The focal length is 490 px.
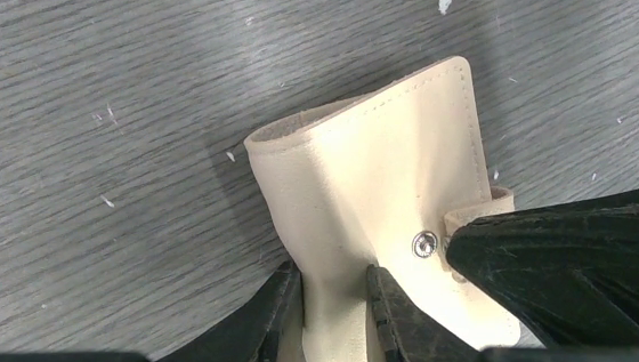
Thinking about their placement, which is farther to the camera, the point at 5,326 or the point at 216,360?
the point at 5,326

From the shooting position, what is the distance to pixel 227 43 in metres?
0.14

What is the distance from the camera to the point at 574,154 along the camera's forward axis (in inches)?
7.38

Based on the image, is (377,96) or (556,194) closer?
(377,96)

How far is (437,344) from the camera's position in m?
0.08

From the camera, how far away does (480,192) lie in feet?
0.50

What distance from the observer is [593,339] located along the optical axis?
11.5 cm

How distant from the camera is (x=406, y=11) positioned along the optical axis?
15.2 cm

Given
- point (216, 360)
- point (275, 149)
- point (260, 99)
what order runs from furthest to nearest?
point (260, 99)
point (275, 149)
point (216, 360)

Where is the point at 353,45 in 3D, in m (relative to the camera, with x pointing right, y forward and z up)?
(0.010, 0.148, 0.040)

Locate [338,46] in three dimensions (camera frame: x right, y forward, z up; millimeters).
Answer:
(6, 146, 39)

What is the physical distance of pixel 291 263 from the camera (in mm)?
144

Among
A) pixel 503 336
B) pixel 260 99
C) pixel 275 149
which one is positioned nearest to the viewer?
pixel 275 149

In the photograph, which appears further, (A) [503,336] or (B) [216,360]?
(A) [503,336]

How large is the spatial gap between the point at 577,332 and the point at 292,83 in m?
0.10

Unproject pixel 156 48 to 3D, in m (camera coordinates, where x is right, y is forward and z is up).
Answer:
(-0.041, 0.130, 0.034)

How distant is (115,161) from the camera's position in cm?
13.2

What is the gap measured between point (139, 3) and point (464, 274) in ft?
0.37

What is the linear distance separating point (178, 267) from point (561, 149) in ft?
0.47

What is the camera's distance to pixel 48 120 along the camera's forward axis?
4.92 inches

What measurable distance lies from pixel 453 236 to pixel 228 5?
88 millimetres
